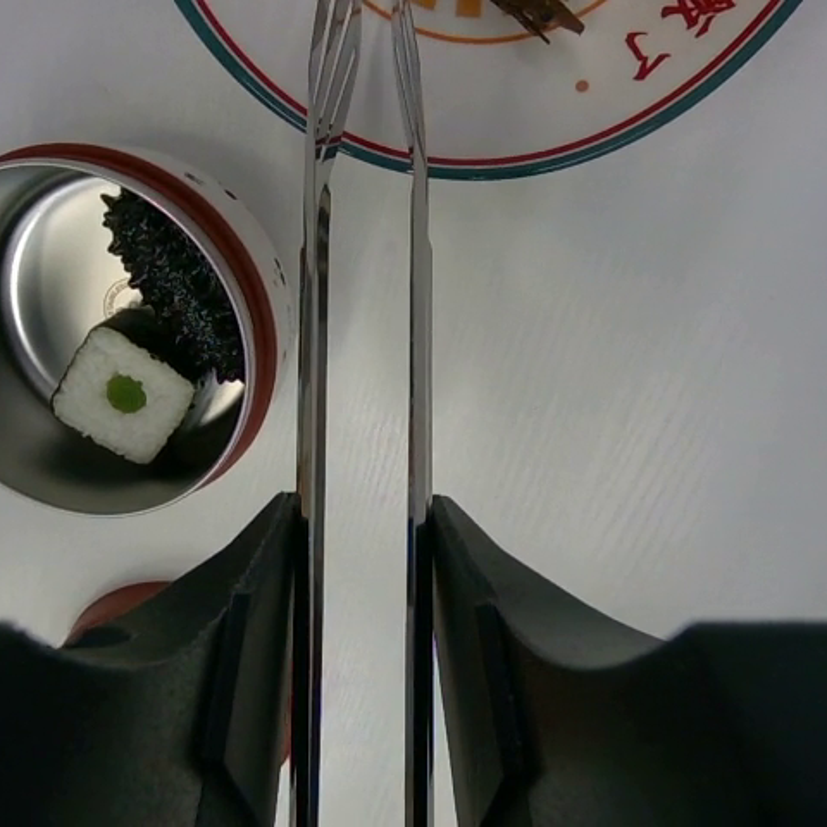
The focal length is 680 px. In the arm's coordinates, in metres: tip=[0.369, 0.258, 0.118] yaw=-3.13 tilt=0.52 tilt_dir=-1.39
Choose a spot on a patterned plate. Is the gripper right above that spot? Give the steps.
Patterned plate: at (519, 107)
Spot straight below the gripper: (394, 373)
Error right in the image: about 0.038 m
Error up in the image: about 0.088 m
Image right, in the arm's axes = (cos(yaw), sin(yaw)) = (cos(-3.13), sin(-3.13)) = (-1.000, -0.012)
Image up, in the arm's axes = (-sin(yaw), cos(yaw)) = (0.012, -1.000)
Move = error right * image right + error up * image up = 0.038 * (-1.000, -0.012) + 0.088 * (0.012, -1.000) = (-0.037, -0.088) m
Target = tip + move = (0.369, 0.258) + (-0.037, -0.088) = (0.332, 0.170) m
Length of the move = sqrt((-0.037)^2 + (-0.088)^2) = 0.095 m
Lined up (within 0.02 m)? 0.095 >= 0.02, so no
